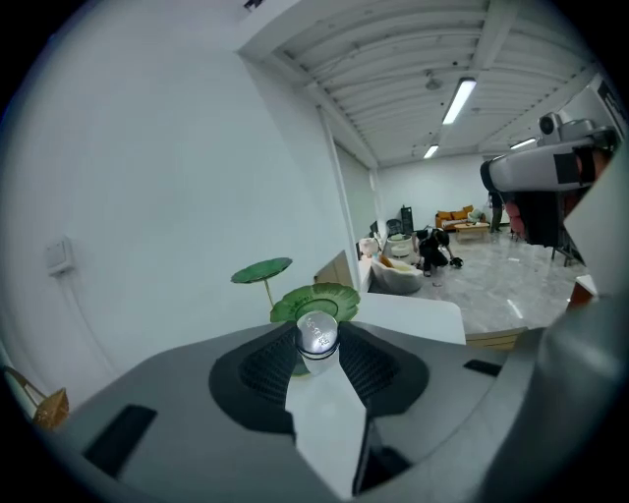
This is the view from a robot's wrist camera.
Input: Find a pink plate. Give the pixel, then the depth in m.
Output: I'd need a view that shows the pink plate, and this one doesn't.
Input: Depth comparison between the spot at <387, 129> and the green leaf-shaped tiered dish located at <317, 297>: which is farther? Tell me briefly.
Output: Probably the spot at <387, 129>.
